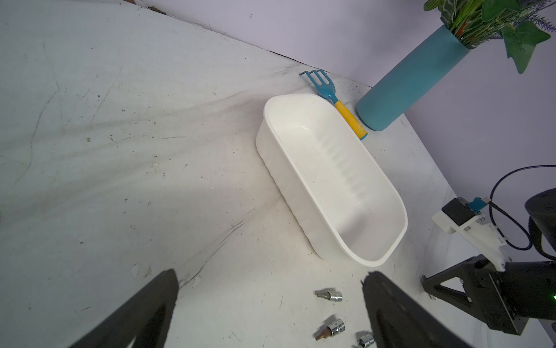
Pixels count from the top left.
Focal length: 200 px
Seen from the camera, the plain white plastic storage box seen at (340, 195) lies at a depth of 0.34 m.
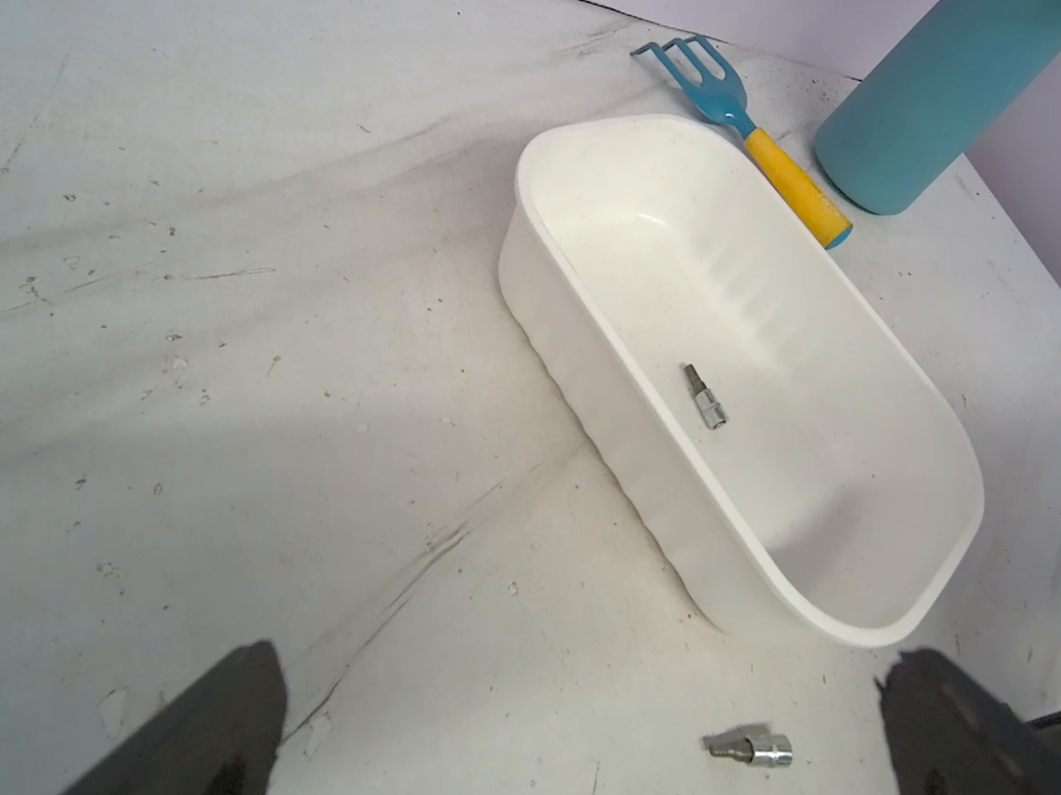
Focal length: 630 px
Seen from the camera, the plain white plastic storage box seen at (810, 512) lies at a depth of 0.33 m.
